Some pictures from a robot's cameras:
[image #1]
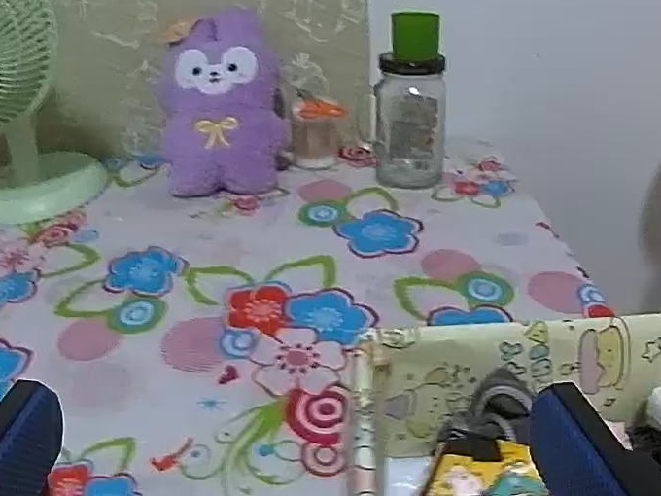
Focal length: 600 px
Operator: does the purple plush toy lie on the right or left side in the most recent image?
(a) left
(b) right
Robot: (a) left
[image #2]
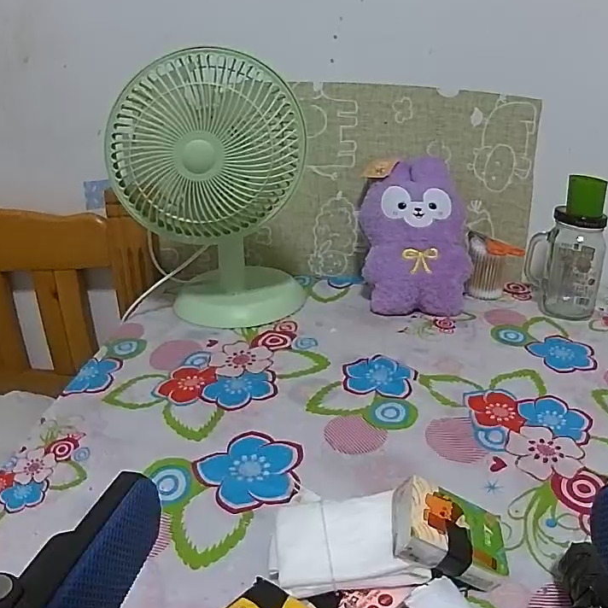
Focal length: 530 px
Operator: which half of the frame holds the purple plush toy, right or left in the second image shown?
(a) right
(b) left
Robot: (a) right
